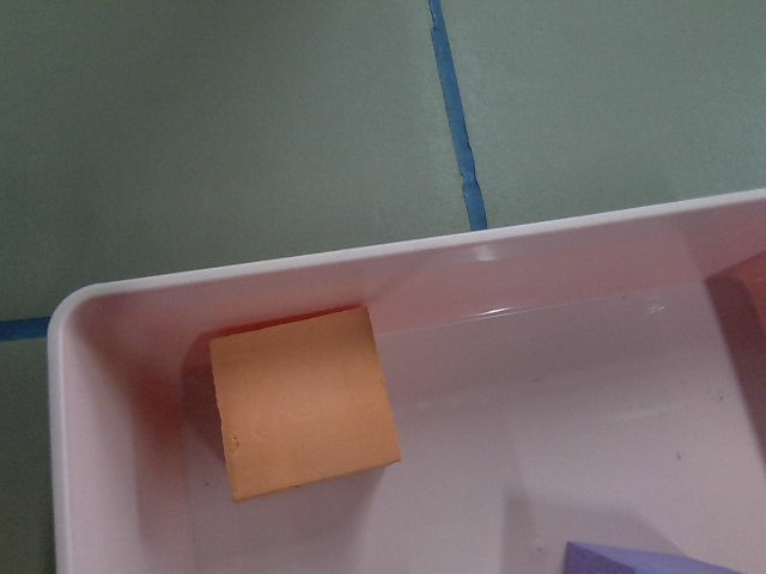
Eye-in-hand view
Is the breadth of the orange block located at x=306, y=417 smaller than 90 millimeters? Yes
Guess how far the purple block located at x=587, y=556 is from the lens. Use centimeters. 23.7 centimeters, roughly.
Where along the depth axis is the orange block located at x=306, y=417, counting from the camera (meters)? The camera is 0.206 meters from the orange block located at x=306, y=417.
